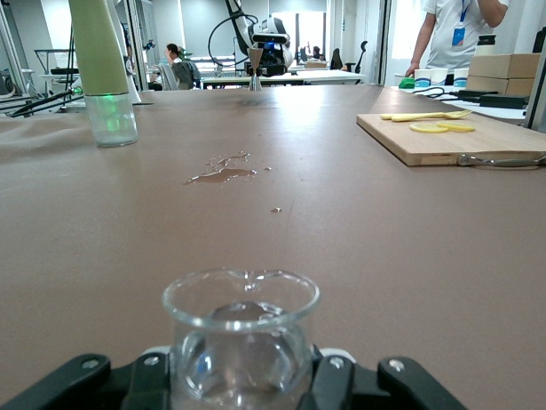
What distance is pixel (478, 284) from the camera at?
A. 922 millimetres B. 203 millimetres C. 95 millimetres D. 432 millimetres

B.

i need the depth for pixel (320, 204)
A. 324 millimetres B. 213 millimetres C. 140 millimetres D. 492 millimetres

A.

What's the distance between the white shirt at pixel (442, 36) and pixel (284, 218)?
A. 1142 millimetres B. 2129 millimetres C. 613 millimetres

B.

